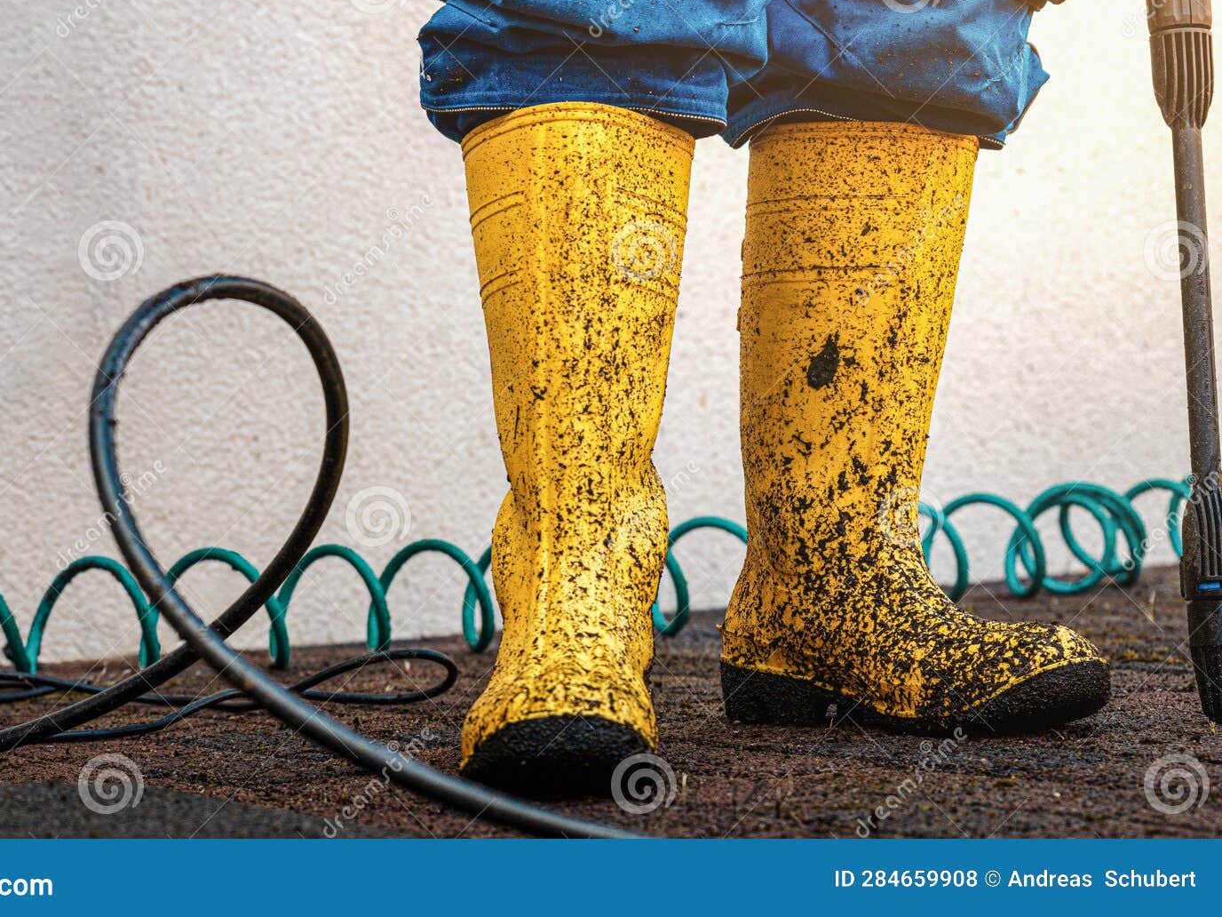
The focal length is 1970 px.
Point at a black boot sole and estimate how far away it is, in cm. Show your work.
Location: (984, 719)
Opposite edges: (725, 705), (1106, 701)
Size in pixels = √((1106 − 725)² + (705 − 701)²) = 381 px
Physical size ≈ 23.8 cm
Distance = focal length × physical size ÷ size in pixels = 1970 × 23.8 ÷ 381 = 123.1 cm
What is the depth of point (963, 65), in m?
1.314
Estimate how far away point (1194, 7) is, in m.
1.256
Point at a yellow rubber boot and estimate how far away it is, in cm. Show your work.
Location: (575, 433)
Opposite edges: (565, 791), (582, 108)
Size in pixels = √((582 − 565)² + (791 − 108)²) = 683 px
Physical size ≈ 40.3 cm
Distance = focal length × physical size ÷ size in pixels = 1970 × 40.3 ÷ 683 = 116.2 cm
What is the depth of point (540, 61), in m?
1.171
